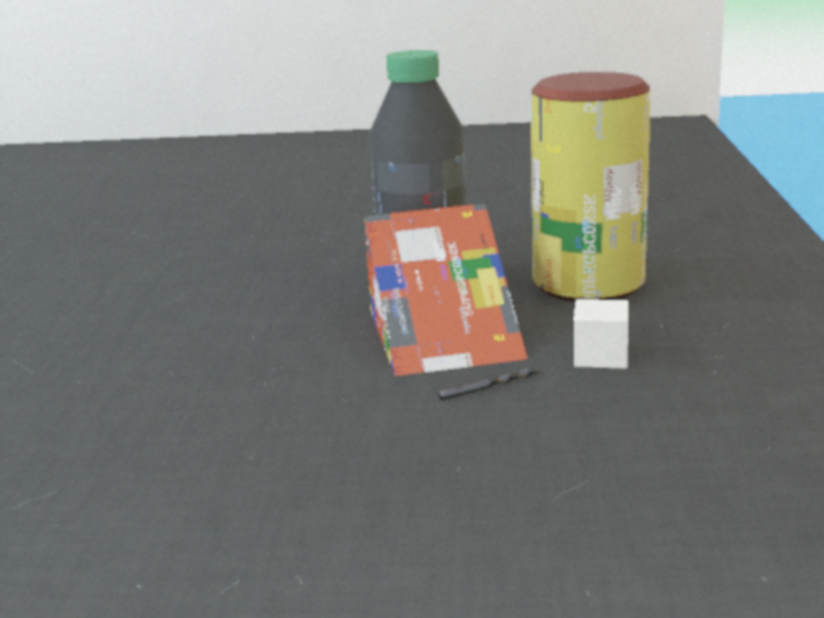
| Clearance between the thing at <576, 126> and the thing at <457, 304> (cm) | 3 |
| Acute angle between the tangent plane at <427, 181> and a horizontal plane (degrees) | 90 |
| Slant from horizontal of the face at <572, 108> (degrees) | 89 |
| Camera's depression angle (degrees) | 22 |
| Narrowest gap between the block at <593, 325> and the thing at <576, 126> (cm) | 6 |
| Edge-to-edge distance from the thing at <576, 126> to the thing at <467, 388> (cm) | 9 |
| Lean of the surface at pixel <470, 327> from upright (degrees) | 56 |
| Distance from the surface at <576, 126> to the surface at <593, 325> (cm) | 12 |
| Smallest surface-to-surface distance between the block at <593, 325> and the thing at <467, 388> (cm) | 2 |
